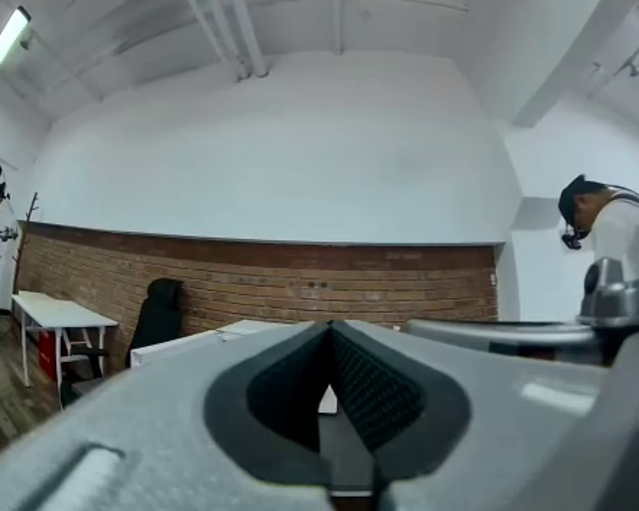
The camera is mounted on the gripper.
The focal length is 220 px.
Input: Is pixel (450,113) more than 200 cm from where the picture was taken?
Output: No.
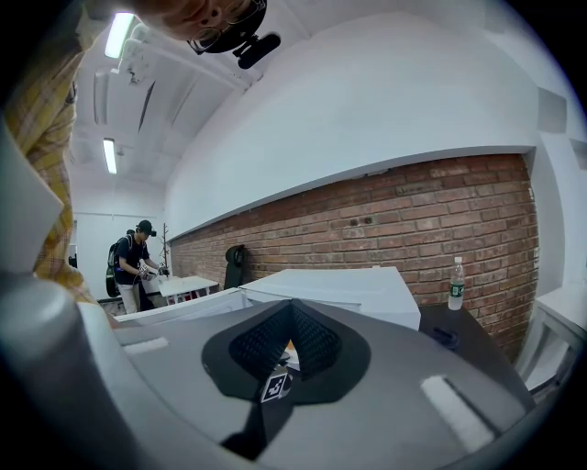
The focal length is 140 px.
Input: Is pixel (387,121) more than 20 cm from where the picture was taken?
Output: Yes.
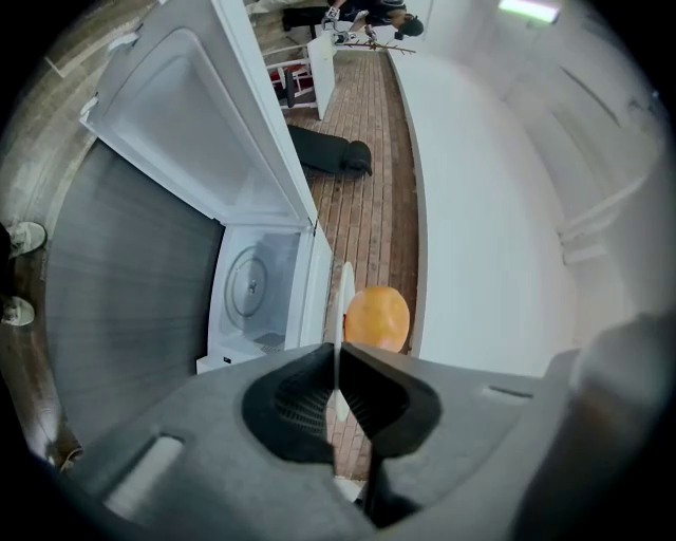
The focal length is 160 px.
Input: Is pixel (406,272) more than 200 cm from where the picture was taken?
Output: No.
